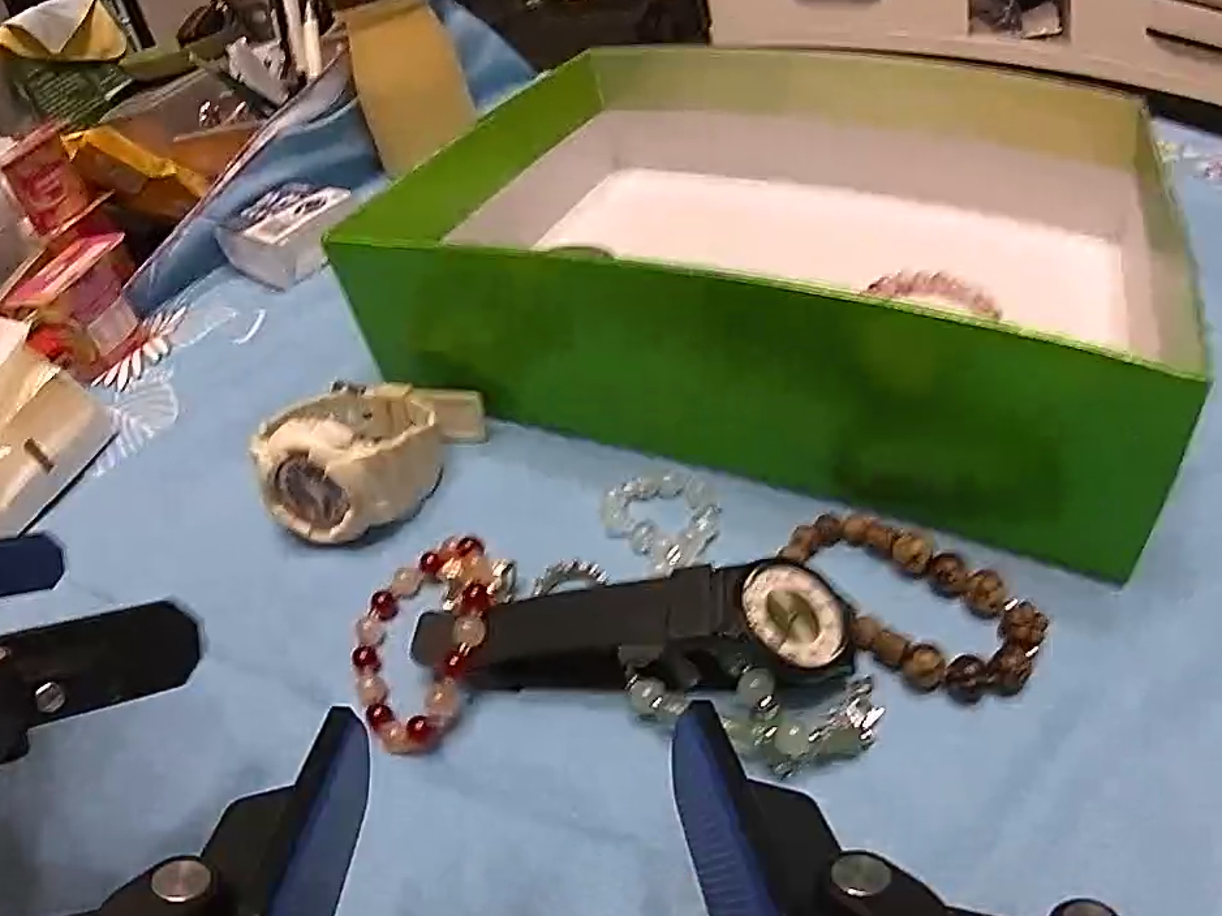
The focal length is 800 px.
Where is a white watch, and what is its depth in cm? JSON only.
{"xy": [345, 464], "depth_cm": 24.4}
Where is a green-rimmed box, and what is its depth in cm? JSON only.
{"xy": [1033, 429], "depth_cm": 16.7}
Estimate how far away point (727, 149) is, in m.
0.367
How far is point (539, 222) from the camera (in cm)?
37.2
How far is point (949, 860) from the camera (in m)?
0.151
